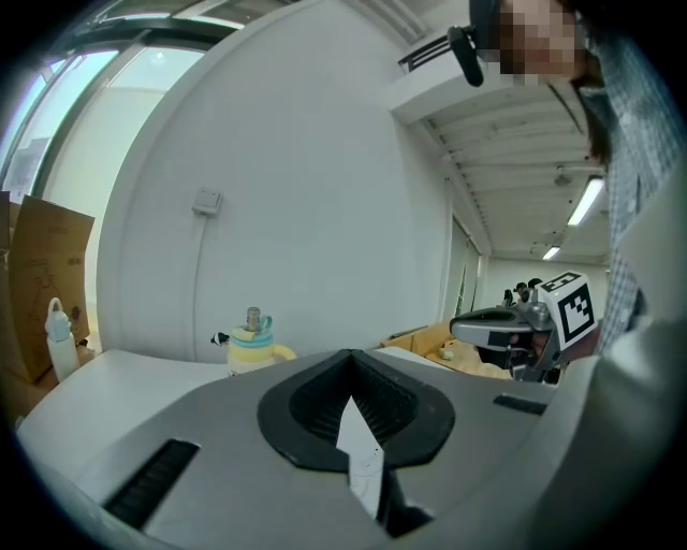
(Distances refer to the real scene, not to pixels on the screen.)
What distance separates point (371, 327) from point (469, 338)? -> 78.8 centimetres
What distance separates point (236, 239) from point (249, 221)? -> 7.6 centimetres
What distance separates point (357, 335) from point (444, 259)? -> 137.8 centimetres
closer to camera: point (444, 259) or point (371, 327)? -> Point (371, 327)
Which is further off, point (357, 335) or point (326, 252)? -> Point (357, 335)
